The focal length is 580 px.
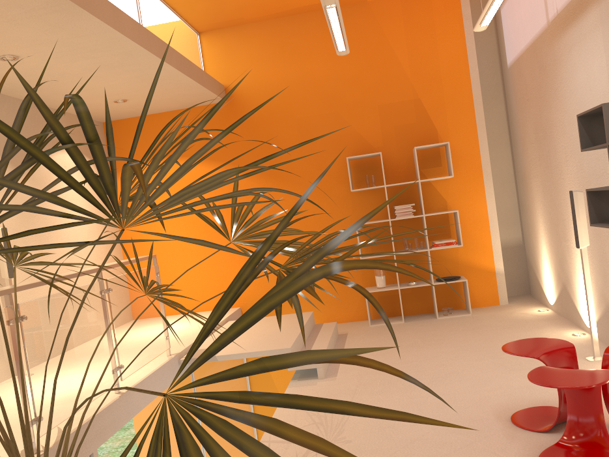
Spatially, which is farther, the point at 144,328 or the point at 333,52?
the point at 333,52

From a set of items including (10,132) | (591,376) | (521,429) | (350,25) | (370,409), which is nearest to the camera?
(370,409)

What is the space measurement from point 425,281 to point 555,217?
541 centimetres

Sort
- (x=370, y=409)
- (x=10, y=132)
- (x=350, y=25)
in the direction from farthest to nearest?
(x=350, y=25) → (x=10, y=132) → (x=370, y=409)

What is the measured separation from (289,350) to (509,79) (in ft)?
13.9

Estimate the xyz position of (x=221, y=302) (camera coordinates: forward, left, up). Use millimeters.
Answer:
(1180, 170, -152)

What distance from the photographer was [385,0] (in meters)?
6.96

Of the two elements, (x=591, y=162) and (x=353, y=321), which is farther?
(x=353, y=321)

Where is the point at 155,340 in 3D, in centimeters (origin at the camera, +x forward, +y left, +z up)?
(478, 123, -93)

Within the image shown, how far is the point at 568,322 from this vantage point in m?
5.68

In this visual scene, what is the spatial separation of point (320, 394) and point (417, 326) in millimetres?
2225

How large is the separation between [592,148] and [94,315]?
350 centimetres

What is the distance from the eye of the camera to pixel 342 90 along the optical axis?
23.2 feet

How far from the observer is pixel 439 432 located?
3.49m

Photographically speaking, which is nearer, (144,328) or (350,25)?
(144,328)

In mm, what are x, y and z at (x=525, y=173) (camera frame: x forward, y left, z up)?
(6686, -2561, 634)

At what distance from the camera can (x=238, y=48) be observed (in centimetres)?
723

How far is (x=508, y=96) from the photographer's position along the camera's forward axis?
7.00m

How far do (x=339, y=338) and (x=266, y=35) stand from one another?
378cm

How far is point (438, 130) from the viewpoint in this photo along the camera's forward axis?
6947 mm

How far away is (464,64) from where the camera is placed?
6876 mm

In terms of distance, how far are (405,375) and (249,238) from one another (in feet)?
6.06

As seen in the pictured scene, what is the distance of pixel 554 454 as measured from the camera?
2986 mm
